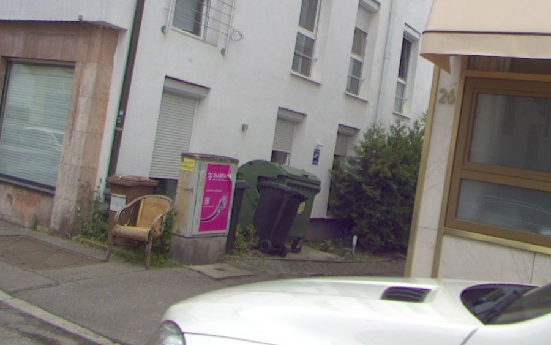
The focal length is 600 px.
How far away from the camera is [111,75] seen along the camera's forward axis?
8472 millimetres

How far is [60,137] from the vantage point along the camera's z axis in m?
8.89

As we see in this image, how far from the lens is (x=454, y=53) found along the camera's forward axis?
172 inches

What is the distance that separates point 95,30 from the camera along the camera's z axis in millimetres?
8376

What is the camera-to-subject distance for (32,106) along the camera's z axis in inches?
368

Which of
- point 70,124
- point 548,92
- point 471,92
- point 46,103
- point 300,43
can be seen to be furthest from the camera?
point 300,43

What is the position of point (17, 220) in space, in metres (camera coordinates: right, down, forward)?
(-3.62, 0.65, 9.05)

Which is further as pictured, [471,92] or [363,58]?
[363,58]

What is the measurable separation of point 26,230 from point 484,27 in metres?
6.86

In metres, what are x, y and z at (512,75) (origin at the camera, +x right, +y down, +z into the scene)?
(2.00, -0.78, 4.88)

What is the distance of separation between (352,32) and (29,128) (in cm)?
686

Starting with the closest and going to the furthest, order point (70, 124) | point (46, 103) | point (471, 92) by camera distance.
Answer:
1. point (471, 92)
2. point (70, 124)
3. point (46, 103)

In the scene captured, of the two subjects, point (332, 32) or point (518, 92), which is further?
point (332, 32)

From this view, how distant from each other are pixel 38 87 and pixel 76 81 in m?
1.07

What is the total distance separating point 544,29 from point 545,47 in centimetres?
13

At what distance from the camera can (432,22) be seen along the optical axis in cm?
453

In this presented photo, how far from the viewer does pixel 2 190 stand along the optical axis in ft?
30.6

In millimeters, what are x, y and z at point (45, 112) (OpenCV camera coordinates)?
(-3273, -839, 9110)

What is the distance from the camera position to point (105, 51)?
8.34 metres

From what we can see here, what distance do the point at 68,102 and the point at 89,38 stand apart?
97 centimetres

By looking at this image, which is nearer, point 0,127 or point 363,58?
point 0,127

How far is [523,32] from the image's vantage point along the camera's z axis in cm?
410

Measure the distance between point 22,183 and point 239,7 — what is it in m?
4.25
